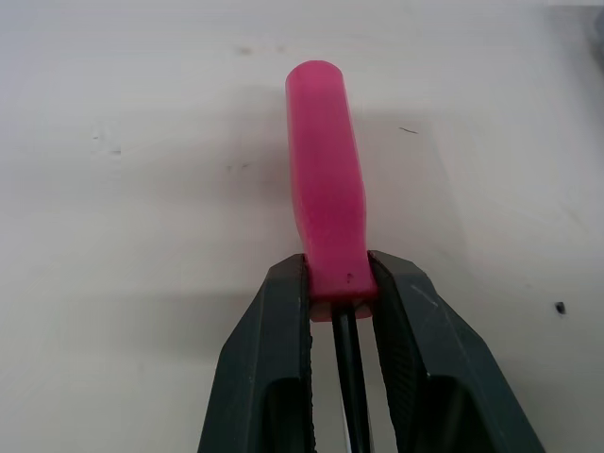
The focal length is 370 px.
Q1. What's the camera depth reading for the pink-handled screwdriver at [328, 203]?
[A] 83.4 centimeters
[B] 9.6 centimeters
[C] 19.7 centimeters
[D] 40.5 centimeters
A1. B

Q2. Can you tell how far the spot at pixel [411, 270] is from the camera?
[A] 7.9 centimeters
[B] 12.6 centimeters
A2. A

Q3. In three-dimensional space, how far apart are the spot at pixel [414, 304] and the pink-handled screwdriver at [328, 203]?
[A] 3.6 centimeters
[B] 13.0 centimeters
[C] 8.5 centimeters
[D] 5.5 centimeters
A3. A

